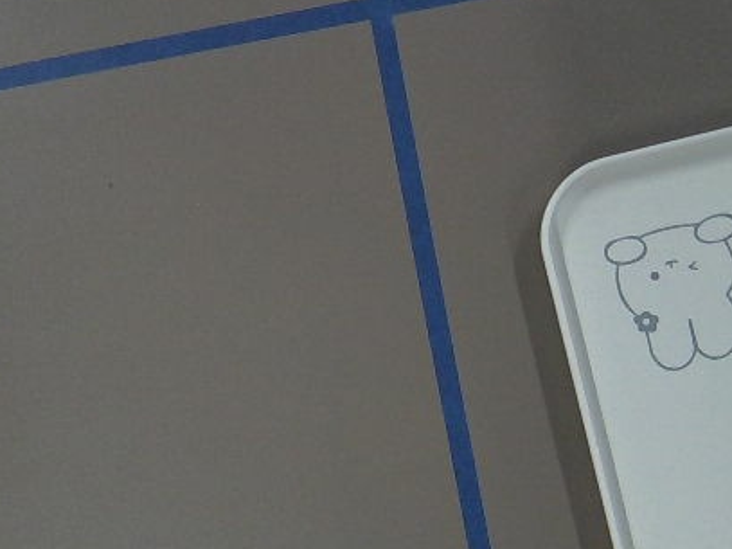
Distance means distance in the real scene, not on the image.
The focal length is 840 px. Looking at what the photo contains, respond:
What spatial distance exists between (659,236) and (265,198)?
0.574 feet

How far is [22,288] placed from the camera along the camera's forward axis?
369 millimetres

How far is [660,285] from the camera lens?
37.5 centimetres

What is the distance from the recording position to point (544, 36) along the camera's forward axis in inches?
14.92

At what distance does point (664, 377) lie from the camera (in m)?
0.374

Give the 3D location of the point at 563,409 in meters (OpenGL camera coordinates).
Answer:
(0.088, -0.060, -0.374)

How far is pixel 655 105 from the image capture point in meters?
0.379

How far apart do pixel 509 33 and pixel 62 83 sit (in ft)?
0.659

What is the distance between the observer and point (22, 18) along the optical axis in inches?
14.70

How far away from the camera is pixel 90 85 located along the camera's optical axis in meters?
0.373

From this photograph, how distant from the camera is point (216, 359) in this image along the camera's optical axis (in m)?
0.371

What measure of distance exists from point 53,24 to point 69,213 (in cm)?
8.5

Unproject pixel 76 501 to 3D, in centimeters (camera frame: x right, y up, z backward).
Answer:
(-13.0, -10.2, -36.7)

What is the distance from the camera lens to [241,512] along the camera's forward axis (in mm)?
369

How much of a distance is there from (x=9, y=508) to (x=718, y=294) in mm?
330

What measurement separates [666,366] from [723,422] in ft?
0.116

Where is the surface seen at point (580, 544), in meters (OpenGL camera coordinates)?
(0.095, -0.120, -0.372)

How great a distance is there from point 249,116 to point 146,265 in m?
0.081
